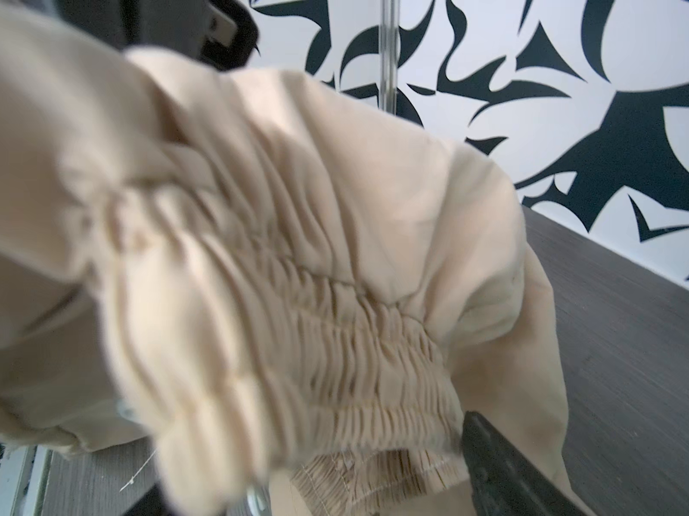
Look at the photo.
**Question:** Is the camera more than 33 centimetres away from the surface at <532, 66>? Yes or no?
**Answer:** yes

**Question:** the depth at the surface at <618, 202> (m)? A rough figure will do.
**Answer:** 0.41 metres

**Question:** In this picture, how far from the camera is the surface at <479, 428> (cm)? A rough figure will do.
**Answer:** 8 centimetres

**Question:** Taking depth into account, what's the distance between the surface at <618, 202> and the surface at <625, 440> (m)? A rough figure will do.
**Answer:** 0.32 metres

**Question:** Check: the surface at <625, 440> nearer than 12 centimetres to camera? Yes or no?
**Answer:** no

